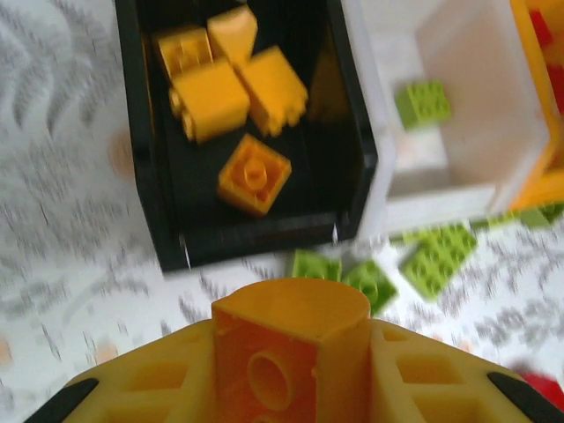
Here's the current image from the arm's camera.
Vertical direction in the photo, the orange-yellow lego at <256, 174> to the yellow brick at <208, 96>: up.
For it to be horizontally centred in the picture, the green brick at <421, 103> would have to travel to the left.
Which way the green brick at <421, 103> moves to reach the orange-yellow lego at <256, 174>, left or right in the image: left.
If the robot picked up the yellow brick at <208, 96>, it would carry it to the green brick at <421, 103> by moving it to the right in the frame.
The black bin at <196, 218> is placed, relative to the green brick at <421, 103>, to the left in this shot.
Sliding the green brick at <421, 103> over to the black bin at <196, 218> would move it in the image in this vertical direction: down.
